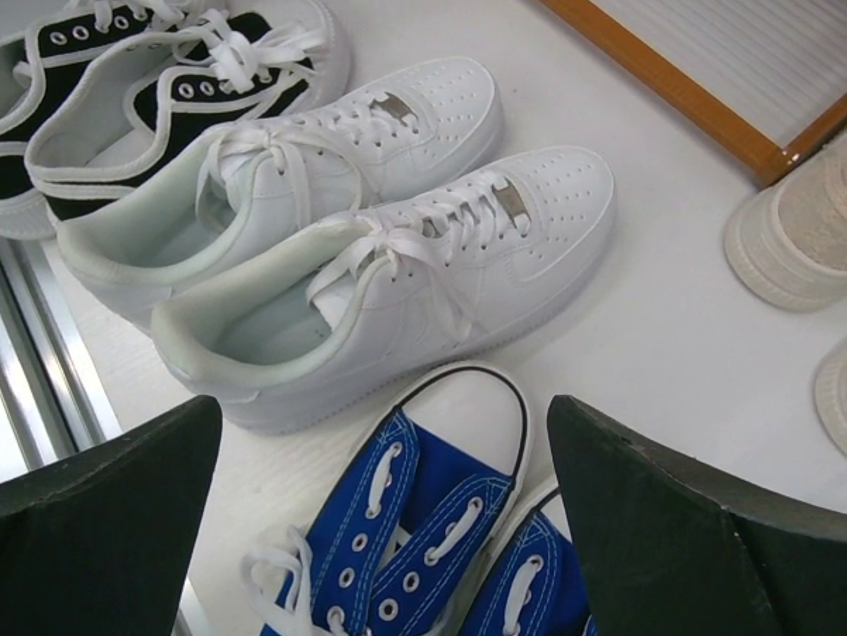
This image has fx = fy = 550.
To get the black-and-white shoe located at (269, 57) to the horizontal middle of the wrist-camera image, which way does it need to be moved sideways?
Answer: right
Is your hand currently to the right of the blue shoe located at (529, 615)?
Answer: No.
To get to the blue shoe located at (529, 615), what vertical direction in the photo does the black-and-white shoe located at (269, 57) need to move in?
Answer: down
